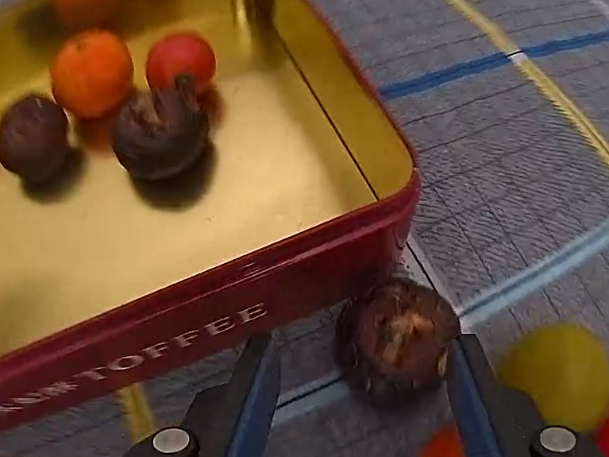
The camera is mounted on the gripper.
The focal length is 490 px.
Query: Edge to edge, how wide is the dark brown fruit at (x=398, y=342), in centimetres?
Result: 3.9
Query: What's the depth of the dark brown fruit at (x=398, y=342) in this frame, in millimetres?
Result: 134
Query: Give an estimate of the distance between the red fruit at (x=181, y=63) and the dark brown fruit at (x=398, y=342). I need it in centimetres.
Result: 14.2
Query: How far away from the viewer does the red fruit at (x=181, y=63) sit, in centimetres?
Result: 18.7
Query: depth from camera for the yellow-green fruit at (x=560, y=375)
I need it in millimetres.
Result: 126
